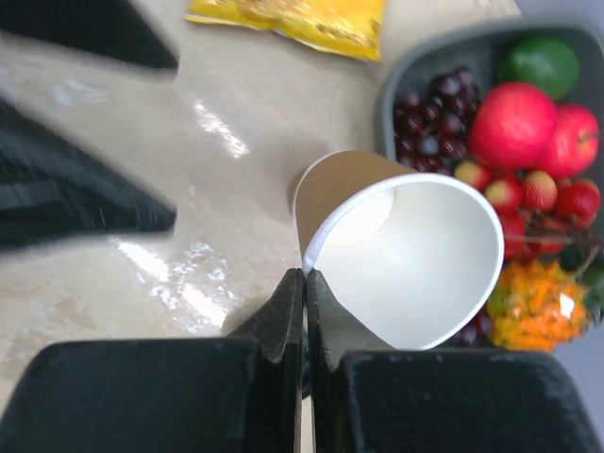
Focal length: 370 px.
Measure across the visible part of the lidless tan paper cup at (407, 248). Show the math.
Actual size ≈ 10.4 cm
Edge pixels: (306, 172), (482, 304)
Size in the image = √((482 - 306)² + (304 - 172)²) = 220 px
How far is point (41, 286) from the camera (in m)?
0.335
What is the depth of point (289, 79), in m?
0.351
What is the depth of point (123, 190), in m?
0.107
